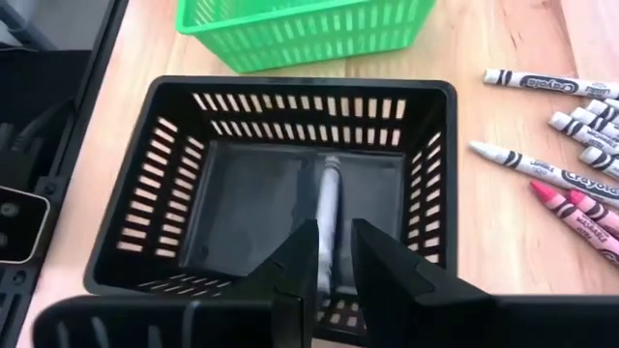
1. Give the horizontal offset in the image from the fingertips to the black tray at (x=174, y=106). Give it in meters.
0.086 meters left
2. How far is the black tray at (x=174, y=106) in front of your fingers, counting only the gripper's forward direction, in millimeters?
82 millimeters
